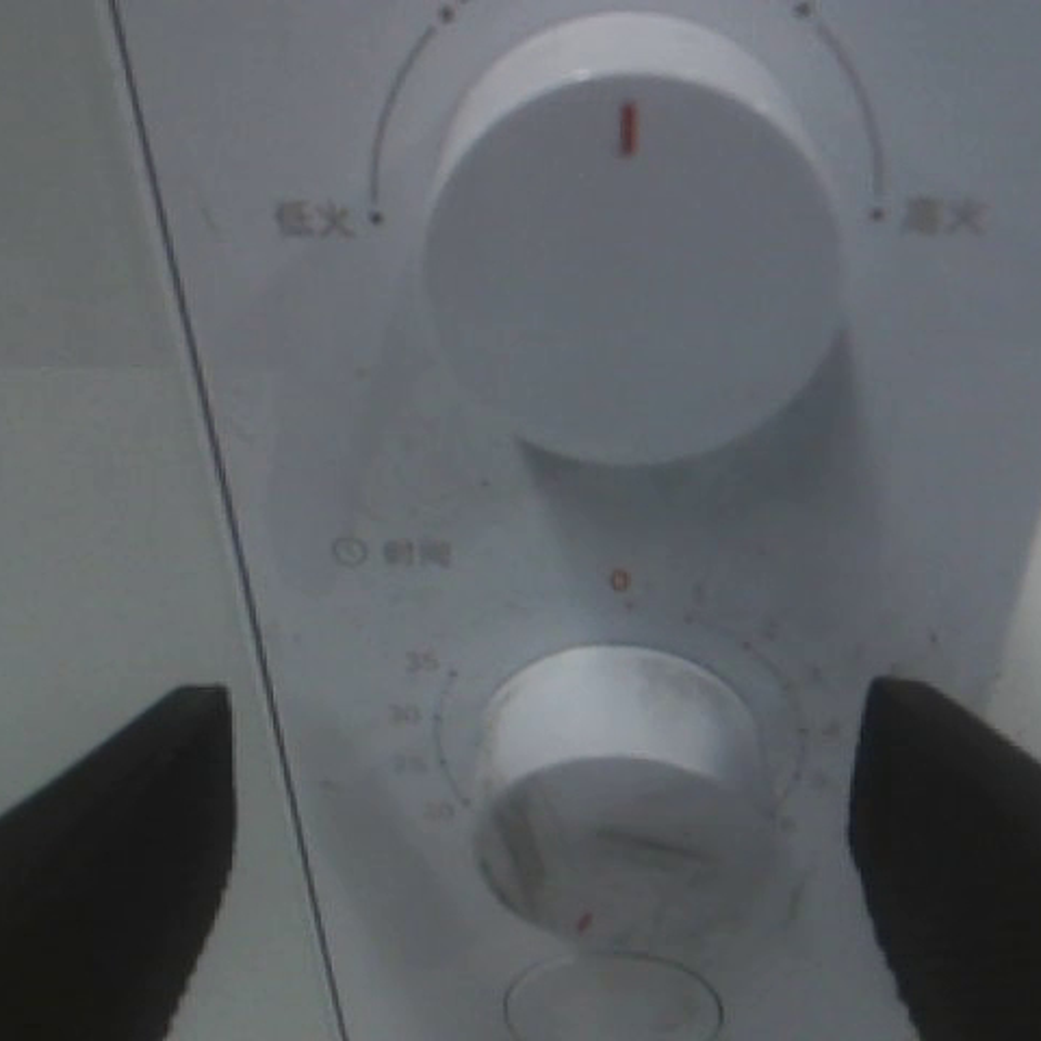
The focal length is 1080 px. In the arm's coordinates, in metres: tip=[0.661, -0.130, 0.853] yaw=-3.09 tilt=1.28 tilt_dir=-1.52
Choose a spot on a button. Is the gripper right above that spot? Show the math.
Button: pixel (614, 1009)
Spot straight below the gripper: (543, 819)
Gap right in the image ≈ 0.014 m
Gap up in the image ≈ 0.012 m (as if seen from straight overhead; perspective puts the point's pixel below the landing spot)
Image right, in the arm's axes = (cos(yaw), sin(yaw)) = (cos(-3.09), sin(-3.09)) = (-0.999, -0.052)
Image up, in the arm's axes = (-sin(yaw), cos(yaw)) = (0.052, -0.999)
Move = gap right × image right + gap up × image up = 0.014 × (-0.999, -0.052) + 0.012 × (0.052, -0.999) = (-0.013, -0.013) m
Target = tip + move = (0.661, -0.130) + (-0.013, -0.013) = (0.648, -0.143) m
Length of the move = √((-0.013)² + (-0.013)²) = 0.018 m
Lined up (within 0.02 m)? 0.018 < 0.02, so yes
